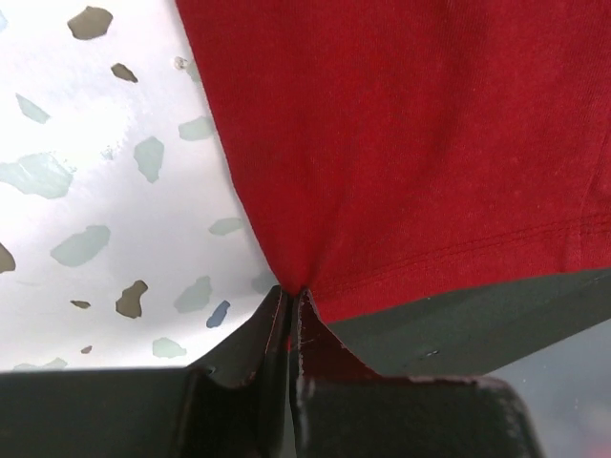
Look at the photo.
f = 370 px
In this image, point 380,156 is behind point 183,43 by roughly 29 millimeters.
Comparing how far point 333,124 and point 590,415 are from the camera, the nearer is point 333,124.
The image puts point 82,303 at a depth of 134 millimeters.
Of point 135,180 and point 563,303, the shallower in depth is point 135,180.
The distance of point 563,303 from point 590,415 is about 201 millimeters.
Between point 333,124 and point 82,303, the distance is 110 millimeters.
